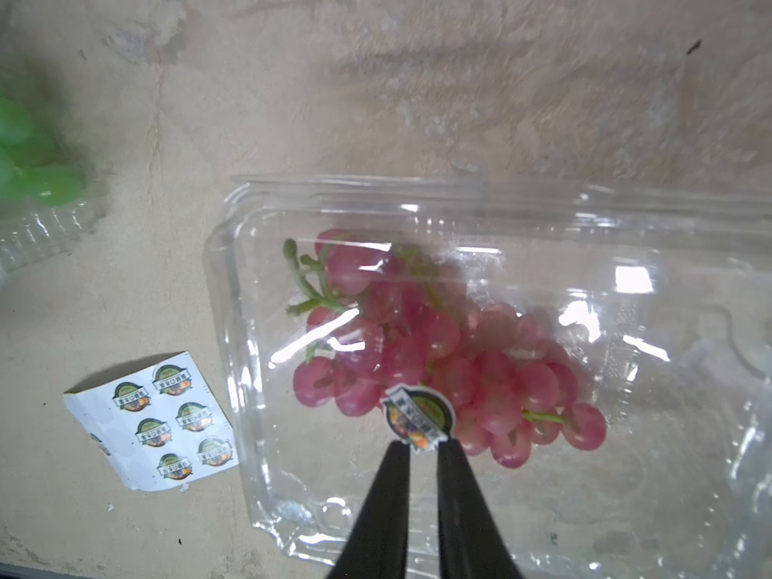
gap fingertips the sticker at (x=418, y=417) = 1.2 centimetres.
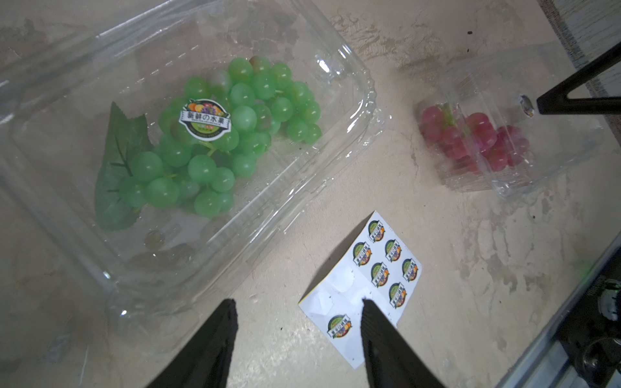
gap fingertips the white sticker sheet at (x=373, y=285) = 13.1 centimetres.
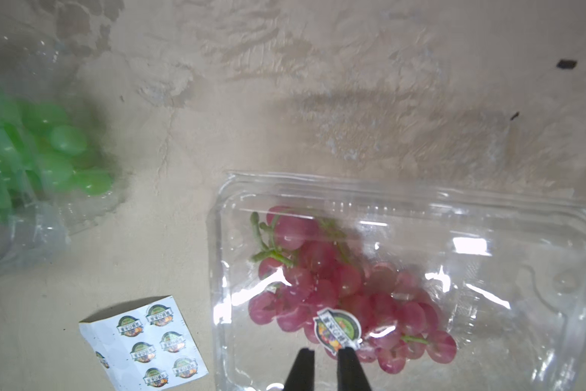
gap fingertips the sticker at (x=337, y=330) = 6.2 centimetres.
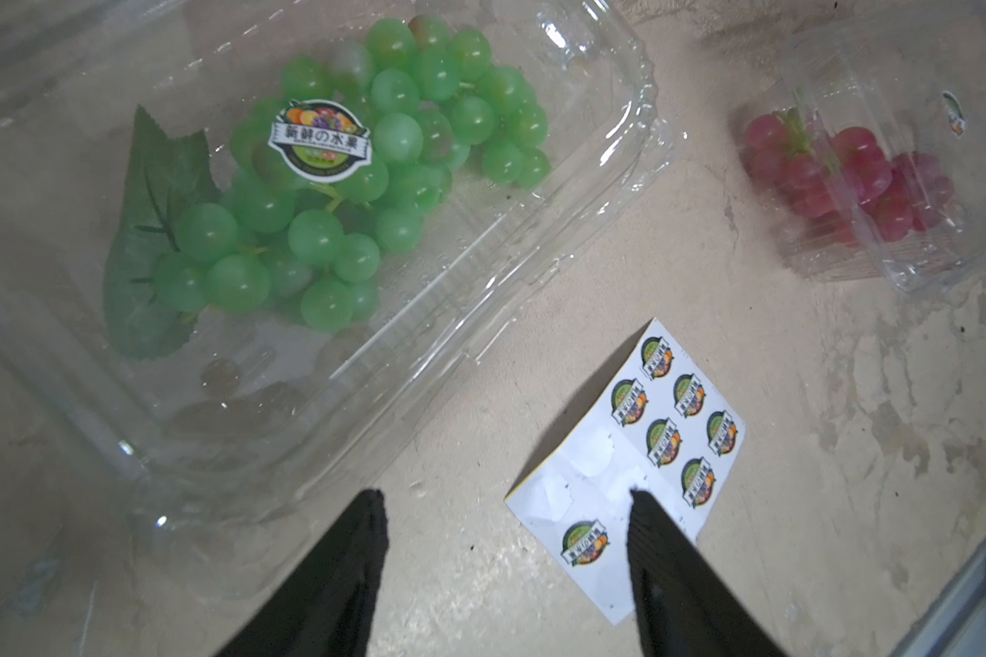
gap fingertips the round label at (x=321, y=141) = 9.9 centimetres.
